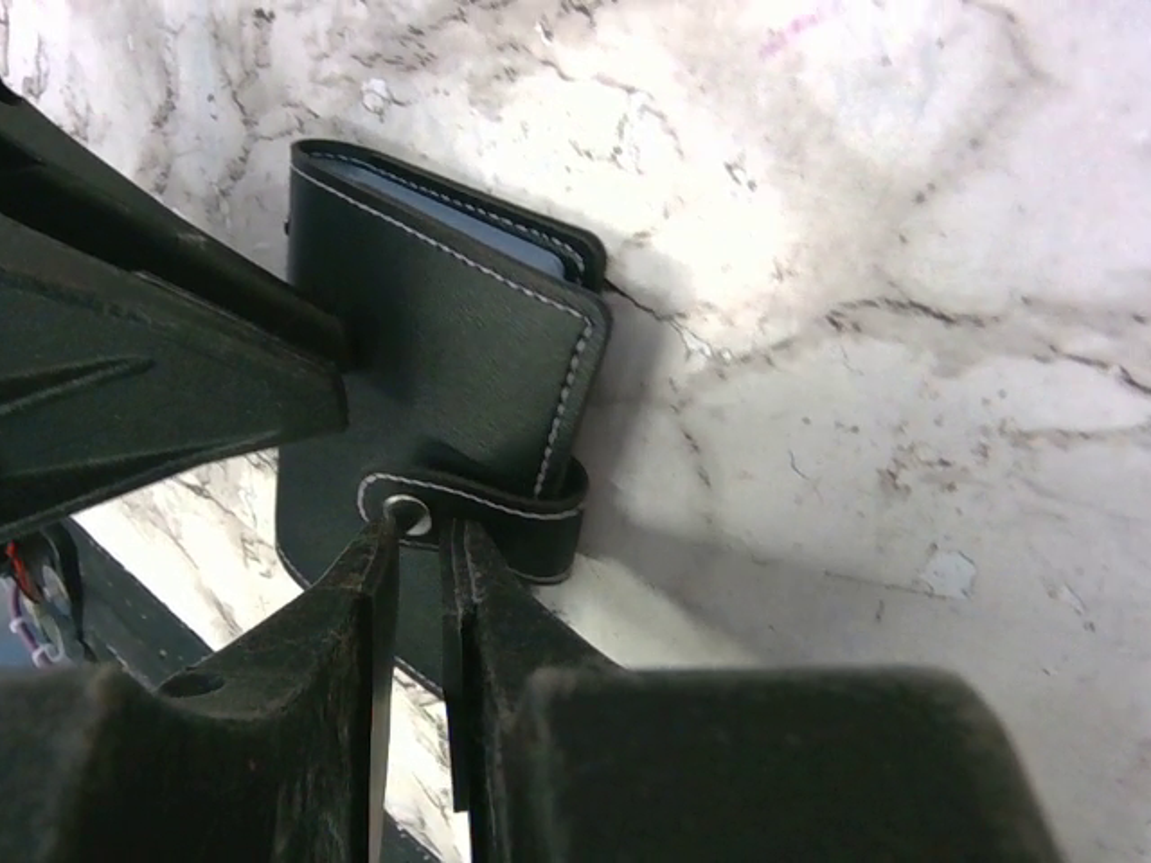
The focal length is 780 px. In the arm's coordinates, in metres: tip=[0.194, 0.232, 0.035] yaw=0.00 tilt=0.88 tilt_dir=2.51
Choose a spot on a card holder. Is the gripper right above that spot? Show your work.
Card holder: at (455, 279)
Spot straight below the gripper: (506, 491)
Offset right in the picture ~ 0.000 m
Offset up in the picture ~ 0.048 m
Picture right, in the arm's axes = (cos(yaw), sin(yaw)) = (cos(0.00), sin(0.00)) = (1.000, 0.000)
Picture up, in the arm's axes = (-sin(yaw), cos(yaw)) = (0.000, 1.000)
Move = offset right * picture right + offset up * picture up = 0.000 * (1.000, 0.000) + 0.048 * (0.000, 1.000) = (0.000, 0.048) m
Target = tip + move = (0.194, 0.232) + (0.000, 0.048) = (0.194, 0.280) m
Length of the move = sqrt(0.000**2 + 0.048**2) = 0.048 m
Lined up (within 0.02 m)? 0.048 >= 0.02, so no
